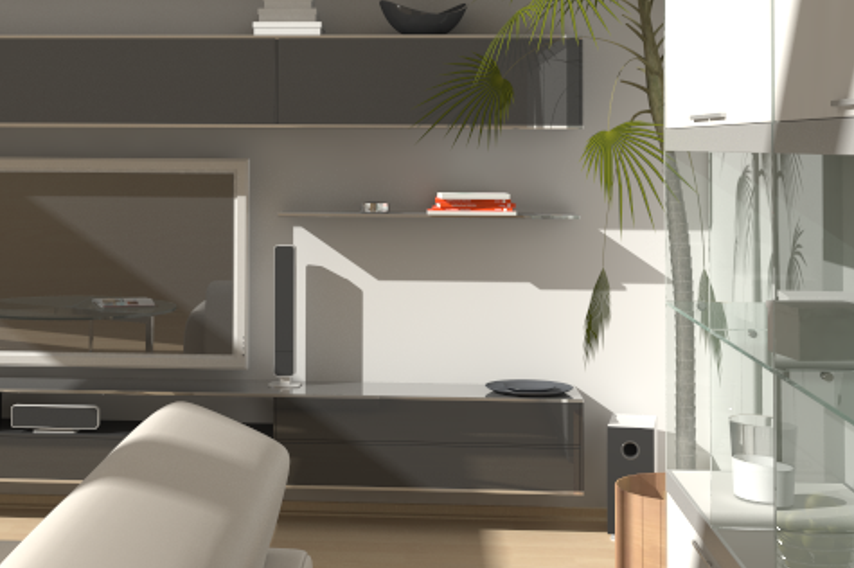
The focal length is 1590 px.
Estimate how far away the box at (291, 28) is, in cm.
552.5
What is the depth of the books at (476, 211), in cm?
546.3
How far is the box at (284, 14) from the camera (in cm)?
552.8
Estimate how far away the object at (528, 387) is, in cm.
538.7
